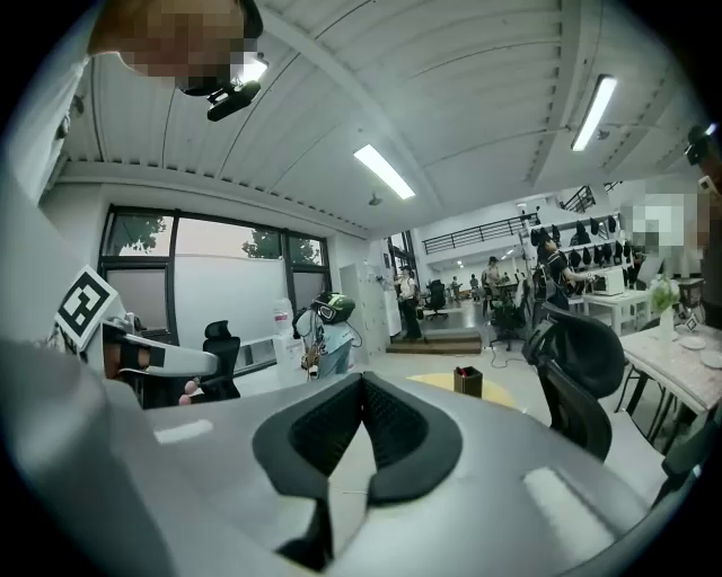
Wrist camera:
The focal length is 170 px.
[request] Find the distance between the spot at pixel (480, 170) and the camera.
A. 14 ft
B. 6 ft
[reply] B. 6 ft
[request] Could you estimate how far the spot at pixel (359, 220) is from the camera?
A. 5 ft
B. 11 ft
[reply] B. 11 ft
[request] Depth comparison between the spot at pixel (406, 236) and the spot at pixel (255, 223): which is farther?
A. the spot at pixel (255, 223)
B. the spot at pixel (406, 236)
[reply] B. the spot at pixel (406, 236)
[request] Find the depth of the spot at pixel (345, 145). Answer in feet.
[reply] 5 ft
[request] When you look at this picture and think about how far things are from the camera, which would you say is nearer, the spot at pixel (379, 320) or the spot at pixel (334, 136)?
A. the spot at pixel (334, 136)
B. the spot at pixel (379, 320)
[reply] A. the spot at pixel (334, 136)
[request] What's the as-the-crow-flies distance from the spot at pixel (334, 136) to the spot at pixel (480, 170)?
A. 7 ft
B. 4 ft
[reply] A. 7 ft
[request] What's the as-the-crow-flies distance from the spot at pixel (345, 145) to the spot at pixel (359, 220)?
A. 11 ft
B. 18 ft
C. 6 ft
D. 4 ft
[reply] C. 6 ft
